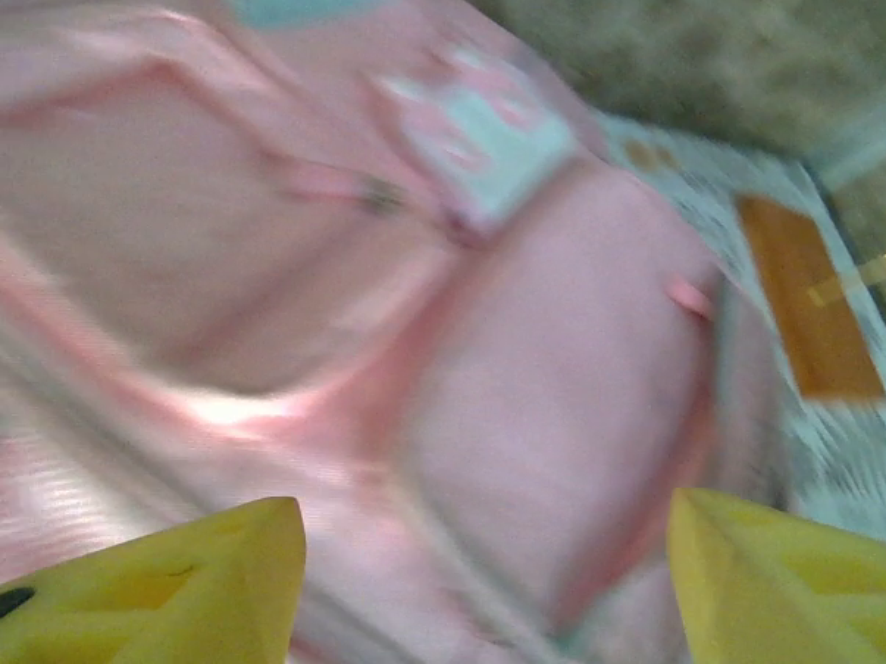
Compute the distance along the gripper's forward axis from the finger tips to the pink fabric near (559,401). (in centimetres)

11.3 cm or so.

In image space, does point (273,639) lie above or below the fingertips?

In the photo, point (273,639) is below the fingertips.

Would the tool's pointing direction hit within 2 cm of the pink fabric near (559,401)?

No.

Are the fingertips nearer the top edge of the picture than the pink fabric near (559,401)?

No.

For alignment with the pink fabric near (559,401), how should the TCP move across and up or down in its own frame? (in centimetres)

Go 3.0 cm right and 5.4 cm down.

